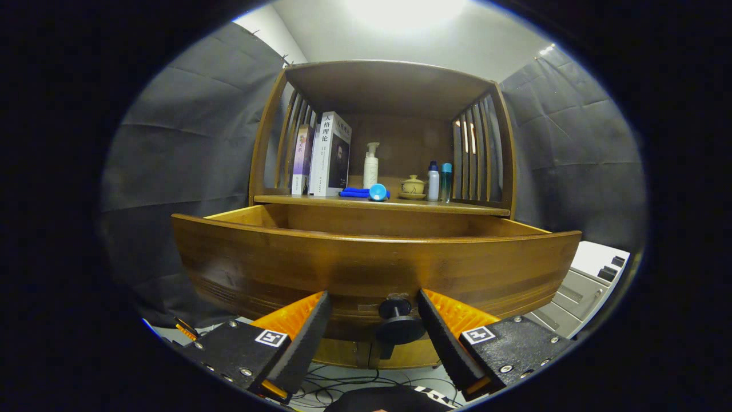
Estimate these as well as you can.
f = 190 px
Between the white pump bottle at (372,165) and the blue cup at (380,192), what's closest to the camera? Should be the blue cup.
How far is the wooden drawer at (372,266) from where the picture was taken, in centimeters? That's 14.1 centimeters.
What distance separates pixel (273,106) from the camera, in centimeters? 31.5 centimeters or so.
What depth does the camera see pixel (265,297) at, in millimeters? Looks like 146 millimeters.
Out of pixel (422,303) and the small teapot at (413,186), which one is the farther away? I'd go with the small teapot at (413,186).
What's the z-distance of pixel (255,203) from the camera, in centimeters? That's 32.9 centimeters.
